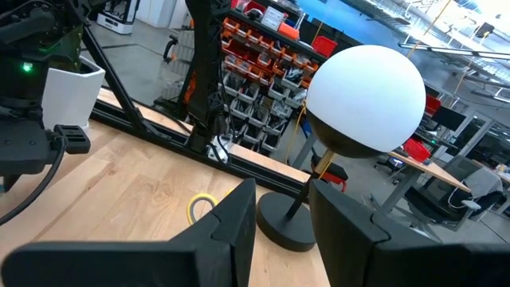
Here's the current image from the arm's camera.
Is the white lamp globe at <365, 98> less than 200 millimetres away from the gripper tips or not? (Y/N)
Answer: N.
